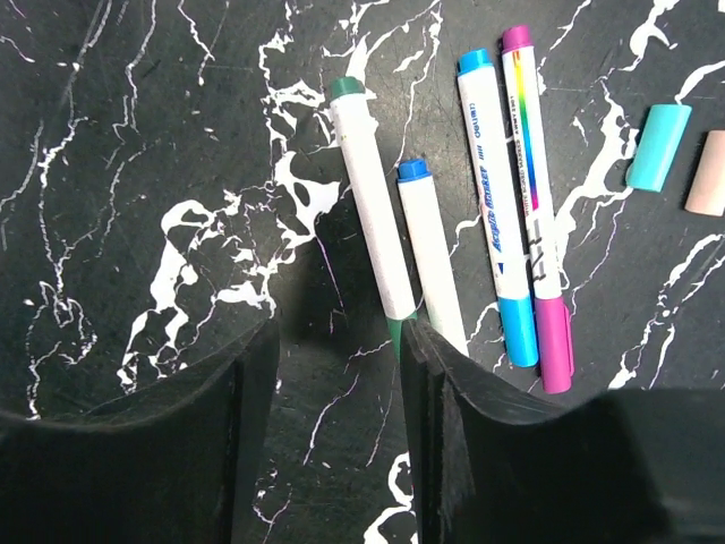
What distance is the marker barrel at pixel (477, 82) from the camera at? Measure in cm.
15.4
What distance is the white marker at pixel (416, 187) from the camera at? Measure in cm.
16.4
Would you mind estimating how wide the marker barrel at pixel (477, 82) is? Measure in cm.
1.2
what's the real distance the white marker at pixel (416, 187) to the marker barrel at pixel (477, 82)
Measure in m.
0.042
